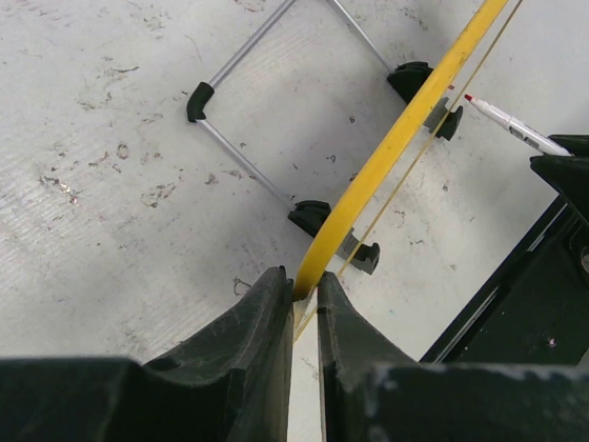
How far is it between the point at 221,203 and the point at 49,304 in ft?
0.37

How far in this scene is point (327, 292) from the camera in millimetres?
119

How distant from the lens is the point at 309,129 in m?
0.33

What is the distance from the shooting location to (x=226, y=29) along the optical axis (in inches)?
12.16

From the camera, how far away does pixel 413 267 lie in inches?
14.60

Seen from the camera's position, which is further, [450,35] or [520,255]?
[520,255]

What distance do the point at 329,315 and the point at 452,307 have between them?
1.050ft

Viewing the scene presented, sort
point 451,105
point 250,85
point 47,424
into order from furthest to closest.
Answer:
point 451,105 → point 250,85 → point 47,424

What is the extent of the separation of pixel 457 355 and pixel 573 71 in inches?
13.88

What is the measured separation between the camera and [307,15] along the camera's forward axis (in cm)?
33.9

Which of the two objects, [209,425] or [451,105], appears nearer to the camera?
[209,425]

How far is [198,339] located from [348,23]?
324 millimetres

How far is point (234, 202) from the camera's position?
303 millimetres

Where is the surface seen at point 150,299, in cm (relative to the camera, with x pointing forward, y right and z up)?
(27.5, -8.5, -4.7)

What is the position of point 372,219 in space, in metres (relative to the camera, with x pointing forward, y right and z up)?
(0.354, 0.062, 0.001)

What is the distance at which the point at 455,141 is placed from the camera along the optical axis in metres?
0.40

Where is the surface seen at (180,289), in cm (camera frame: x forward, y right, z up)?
(28.3, -7.0, -4.2)

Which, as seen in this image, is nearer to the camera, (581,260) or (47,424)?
(47,424)

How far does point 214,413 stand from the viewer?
1.93 inches

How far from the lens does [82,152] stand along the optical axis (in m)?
0.26

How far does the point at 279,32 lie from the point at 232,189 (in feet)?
0.40

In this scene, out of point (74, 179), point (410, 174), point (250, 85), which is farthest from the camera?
point (410, 174)
